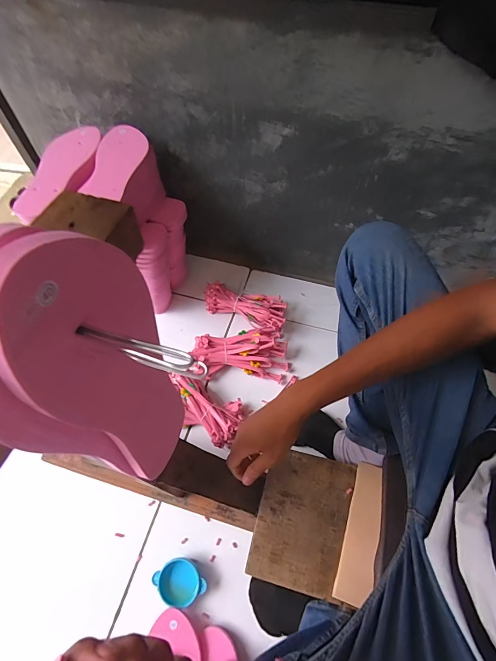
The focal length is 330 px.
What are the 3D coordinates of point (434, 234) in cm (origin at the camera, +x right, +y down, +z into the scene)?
(37.0, -19.1, 66.1)

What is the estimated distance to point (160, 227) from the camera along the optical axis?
2.233ft

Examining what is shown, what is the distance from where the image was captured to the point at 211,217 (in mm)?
804

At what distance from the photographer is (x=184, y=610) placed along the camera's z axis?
0.549 meters

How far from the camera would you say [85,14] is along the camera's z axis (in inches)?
21.28

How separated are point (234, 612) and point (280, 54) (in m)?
0.897

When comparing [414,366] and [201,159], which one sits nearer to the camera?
[414,366]

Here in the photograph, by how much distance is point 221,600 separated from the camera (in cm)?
56.4

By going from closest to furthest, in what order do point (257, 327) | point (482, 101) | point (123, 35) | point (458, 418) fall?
point (458, 418) → point (482, 101) → point (123, 35) → point (257, 327)

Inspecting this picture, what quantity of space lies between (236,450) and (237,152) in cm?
55.6

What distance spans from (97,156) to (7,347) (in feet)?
2.047

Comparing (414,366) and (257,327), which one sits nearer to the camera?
(414,366)

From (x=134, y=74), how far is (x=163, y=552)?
859 mm

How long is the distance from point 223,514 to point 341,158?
666 mm

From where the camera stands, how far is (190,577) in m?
0.562

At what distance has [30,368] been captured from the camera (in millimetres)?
145

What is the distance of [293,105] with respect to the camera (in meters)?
0.562

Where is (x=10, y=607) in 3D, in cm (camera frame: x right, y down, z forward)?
(-42.0, 48.9, 58.8)

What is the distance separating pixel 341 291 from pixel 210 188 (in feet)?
1.304

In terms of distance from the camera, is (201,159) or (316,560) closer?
(316,560)

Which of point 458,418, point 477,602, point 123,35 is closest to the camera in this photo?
point 477,602

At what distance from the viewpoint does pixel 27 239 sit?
135mm

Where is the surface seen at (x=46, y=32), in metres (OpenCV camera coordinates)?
(-0.346, -0.513, 0.572)
